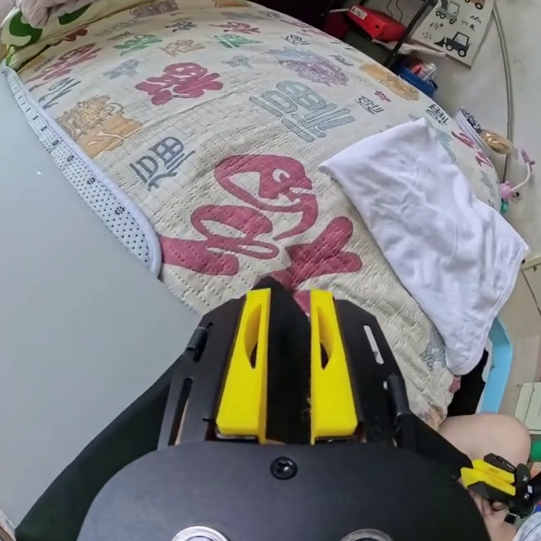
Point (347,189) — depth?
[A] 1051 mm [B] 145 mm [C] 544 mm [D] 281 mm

[D] 281 mm

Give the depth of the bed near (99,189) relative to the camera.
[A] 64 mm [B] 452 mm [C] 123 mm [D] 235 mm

[D] 235 mm

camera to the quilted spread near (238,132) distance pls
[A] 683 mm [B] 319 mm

[B] 319 mm

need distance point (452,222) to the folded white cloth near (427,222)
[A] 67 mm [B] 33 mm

[A] 67 mm

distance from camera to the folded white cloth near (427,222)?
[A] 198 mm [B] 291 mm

[B] 291 mm

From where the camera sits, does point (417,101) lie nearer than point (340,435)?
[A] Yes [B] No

[B] No

